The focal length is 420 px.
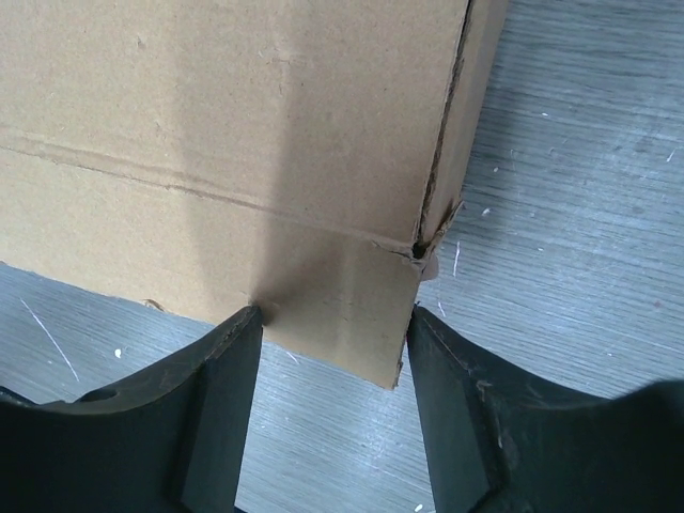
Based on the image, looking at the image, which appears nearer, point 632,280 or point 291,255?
point 291,255

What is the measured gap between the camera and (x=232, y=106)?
11.8 centimetres

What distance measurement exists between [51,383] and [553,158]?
0.418 m

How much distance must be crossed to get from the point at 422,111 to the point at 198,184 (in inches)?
2.84

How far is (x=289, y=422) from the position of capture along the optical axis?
10.68 inches

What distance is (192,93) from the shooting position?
4.76 inches

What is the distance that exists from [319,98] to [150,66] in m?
0.054

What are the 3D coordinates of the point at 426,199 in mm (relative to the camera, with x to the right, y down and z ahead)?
(24, -16, 111)

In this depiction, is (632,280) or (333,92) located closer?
(333,92)

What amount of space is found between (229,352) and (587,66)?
14.9 centimetres

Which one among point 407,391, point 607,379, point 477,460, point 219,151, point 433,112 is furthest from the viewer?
point 407,391

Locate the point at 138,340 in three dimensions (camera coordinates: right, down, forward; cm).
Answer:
(-13.9, 5.6, 29.4)

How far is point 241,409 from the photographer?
11.8 cm

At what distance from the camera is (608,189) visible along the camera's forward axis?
0.155m

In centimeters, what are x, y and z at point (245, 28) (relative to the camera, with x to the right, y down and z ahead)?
(-2.4, -6.2, 11.1)

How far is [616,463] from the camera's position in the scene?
0.042 m

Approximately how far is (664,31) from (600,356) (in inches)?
4.91

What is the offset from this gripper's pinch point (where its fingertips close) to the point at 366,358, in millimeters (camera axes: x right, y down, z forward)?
(12, 14, -10)

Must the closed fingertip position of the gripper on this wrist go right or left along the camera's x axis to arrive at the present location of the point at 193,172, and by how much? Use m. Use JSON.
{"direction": "left", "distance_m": 0.042}

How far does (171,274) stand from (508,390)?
0.400 feet

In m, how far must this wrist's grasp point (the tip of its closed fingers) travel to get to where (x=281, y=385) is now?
0.129

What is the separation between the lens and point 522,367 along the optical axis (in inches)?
7.72

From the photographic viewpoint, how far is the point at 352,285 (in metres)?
0.129

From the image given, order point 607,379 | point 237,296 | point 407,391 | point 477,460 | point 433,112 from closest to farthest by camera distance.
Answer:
point 477,460, point 433,112, point 237,296, point 607,379, point 407,391

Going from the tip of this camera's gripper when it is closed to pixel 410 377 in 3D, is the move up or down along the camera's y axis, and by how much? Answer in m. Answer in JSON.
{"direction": "down", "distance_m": 0.044}

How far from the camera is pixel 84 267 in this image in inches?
6.59
